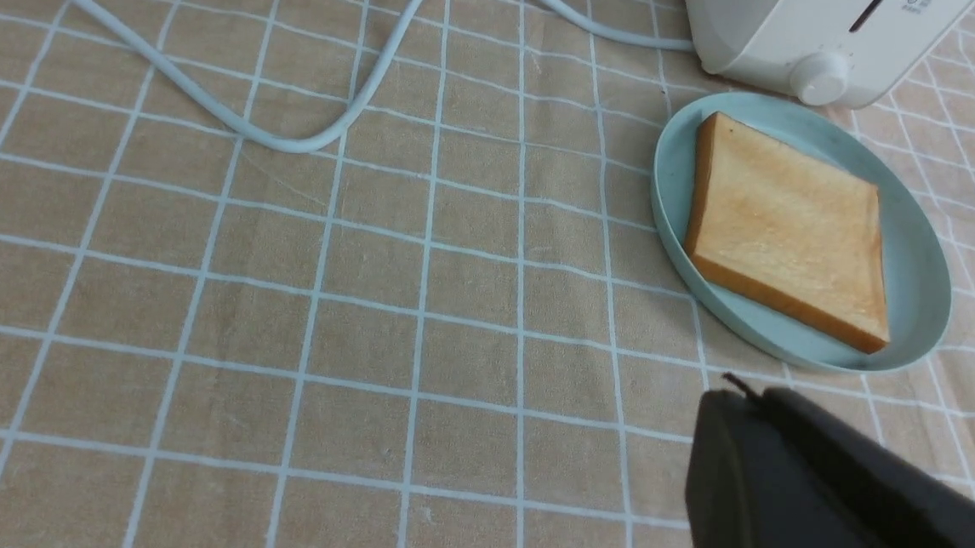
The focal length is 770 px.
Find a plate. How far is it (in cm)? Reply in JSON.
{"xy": [919, 275], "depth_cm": 44.0}
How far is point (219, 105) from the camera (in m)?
0.37
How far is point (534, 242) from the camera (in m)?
0.40
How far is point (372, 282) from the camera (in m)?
0.35
